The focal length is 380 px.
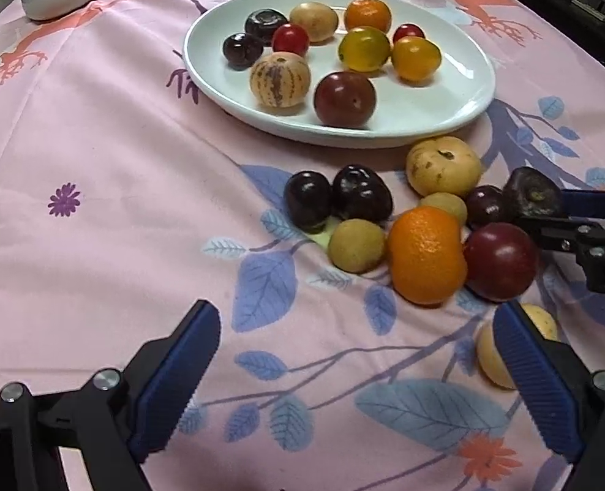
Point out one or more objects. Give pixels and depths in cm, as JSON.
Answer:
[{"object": "oval white plate", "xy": [454, 99], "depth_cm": 26.8}, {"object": "glossy red plum", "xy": [499, 261], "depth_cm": 15.9}, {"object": "pink tablecloth", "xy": [49, 130], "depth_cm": 23.9}]

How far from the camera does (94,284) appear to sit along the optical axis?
17.6 centimetres

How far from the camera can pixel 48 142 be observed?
9.14 inches

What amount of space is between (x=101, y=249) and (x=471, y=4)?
52.5 centimetres

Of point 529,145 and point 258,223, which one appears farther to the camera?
point 529,145

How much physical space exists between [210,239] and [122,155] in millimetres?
97

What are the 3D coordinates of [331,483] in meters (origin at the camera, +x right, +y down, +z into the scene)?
(0.008, 0.095, 0.128)

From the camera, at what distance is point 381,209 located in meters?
0.187

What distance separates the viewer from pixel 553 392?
0.070 m

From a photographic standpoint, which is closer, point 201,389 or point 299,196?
point 201,389

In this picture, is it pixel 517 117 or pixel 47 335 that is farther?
pixel 517 117

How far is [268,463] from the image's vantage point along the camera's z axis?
13.4 cm

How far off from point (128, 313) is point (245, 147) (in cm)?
12.6

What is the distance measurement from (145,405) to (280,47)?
0.271 m

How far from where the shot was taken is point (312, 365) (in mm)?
160

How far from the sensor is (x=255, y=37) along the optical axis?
29.0cm

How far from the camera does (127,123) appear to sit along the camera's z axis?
244 mm

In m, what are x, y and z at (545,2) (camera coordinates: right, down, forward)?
(0.774, -0.778, 0.838)
